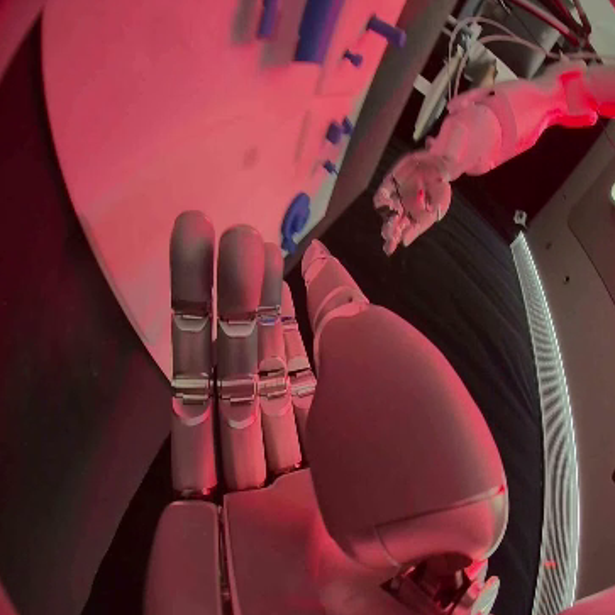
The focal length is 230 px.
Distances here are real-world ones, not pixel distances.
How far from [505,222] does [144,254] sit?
138.96 inches

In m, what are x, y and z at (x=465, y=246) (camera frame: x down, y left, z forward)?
(-0.443, -1.311, 1.612)

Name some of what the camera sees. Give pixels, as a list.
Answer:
- board [212, 90]

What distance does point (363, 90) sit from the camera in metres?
0.284

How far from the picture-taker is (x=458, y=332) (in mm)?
1111

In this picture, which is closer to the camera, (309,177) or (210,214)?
(210,214)

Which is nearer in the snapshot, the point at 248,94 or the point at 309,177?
the point at 248,94

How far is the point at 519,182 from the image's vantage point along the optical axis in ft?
6.259

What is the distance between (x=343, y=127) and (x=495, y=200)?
315.3 cm

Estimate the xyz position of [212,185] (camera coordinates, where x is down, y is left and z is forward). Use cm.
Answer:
(-7.5, 7.4, 16.2)

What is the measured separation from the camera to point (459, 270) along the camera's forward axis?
4.631 feet

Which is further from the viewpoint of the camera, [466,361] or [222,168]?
[466,361]

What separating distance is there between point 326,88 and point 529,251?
127.93 inches

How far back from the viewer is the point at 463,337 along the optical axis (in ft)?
3.631

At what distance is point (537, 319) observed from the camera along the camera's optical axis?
153.0cm

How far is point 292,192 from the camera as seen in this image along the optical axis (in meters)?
0.300

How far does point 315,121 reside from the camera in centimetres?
23.8

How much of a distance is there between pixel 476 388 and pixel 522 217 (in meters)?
2.566
